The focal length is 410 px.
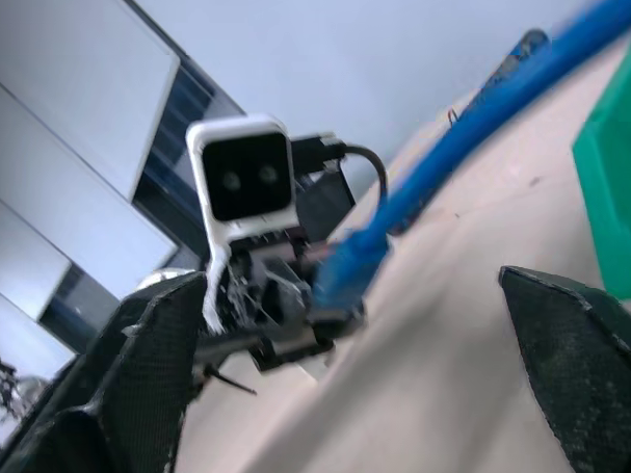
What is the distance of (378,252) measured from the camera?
0.341ft

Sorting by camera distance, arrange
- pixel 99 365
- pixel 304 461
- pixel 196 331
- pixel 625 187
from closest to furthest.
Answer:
pixel 99 365 < pixel 196 331 < pixel 625 187 < pixel 304 461

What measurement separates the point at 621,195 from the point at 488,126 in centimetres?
10.8

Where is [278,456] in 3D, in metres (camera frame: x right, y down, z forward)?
(-0.029, 0.170, 0.313)

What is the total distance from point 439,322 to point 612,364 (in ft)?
0.746

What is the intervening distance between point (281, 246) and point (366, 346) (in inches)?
6.61

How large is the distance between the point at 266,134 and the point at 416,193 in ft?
0.383

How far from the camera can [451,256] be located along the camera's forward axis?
34.5 centimetres

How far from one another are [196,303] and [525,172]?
34.9 cm

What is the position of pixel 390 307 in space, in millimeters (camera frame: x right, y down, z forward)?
(65, 62, 360)

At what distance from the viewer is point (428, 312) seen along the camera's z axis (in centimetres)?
30.4

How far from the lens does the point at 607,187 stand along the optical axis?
0.485 feet

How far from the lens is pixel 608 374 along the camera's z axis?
65 millimetres

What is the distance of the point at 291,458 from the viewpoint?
0.298 meters

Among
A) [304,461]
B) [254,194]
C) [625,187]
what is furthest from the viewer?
[304,461]

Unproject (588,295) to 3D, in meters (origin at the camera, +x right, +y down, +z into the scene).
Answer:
(0.049, 0.011, 0.074)

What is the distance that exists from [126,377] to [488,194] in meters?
0.380

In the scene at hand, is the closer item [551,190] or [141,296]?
[141,296]

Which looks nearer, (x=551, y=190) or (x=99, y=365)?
(x=99, y=365)

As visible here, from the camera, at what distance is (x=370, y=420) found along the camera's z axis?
26.1 cm

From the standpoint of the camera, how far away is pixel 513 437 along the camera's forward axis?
17.3 centimetres

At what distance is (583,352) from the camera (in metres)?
0.070

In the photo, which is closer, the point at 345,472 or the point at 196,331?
the point at 196,331
